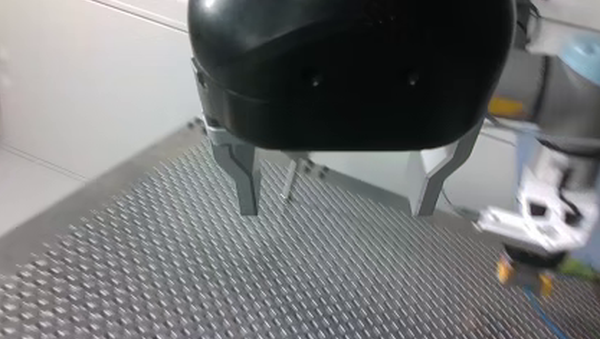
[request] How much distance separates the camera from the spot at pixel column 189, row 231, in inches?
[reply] I'd say 23.0 inches.
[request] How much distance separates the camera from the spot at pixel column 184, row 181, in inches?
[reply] I'd say 26.9 inches.
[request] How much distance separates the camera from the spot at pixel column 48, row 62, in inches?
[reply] I'd say 58.7 inches.
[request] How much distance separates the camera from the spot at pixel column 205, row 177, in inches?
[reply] I'd say 27.9 inches.
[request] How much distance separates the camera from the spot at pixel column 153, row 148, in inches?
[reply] I'd say 29.2 inches.
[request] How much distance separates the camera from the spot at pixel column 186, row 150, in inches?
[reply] I'd say 30.1 inches.
